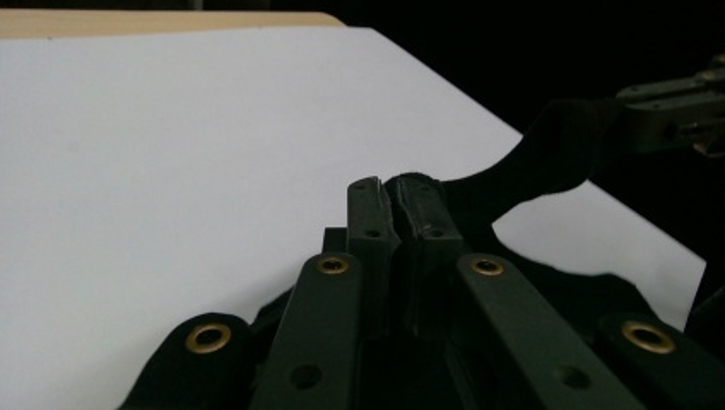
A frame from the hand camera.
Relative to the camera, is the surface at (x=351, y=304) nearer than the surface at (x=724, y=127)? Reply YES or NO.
YES
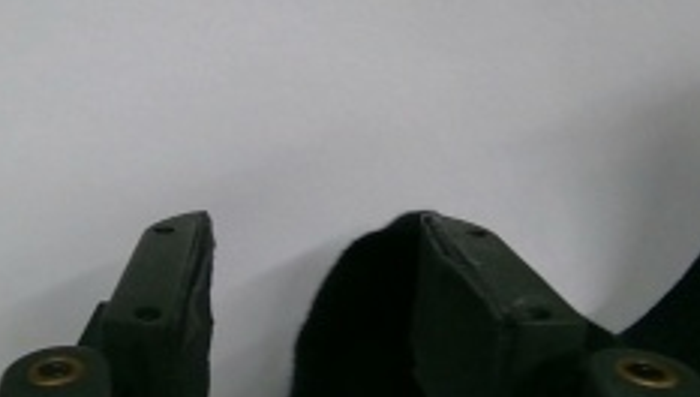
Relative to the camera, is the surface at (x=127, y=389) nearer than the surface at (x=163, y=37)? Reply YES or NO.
YES
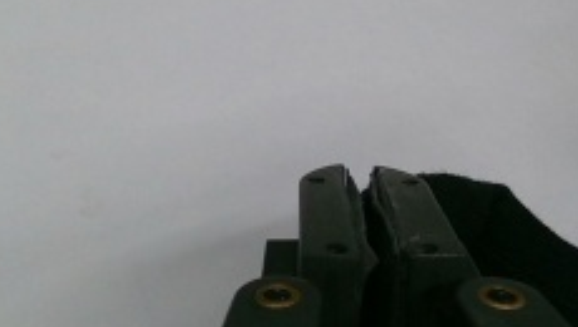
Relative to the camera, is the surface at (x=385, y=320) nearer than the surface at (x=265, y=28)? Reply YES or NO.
YES
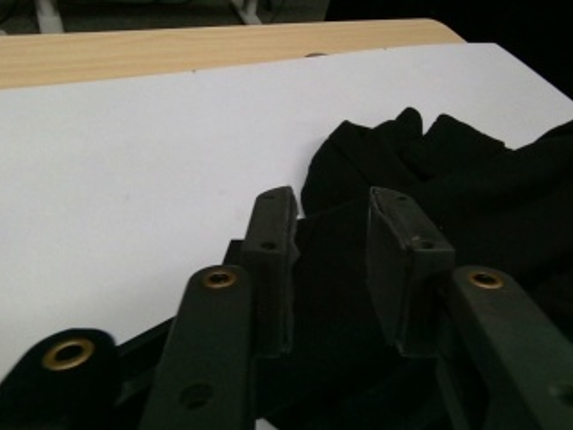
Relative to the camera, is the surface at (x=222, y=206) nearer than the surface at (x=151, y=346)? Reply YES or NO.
NO
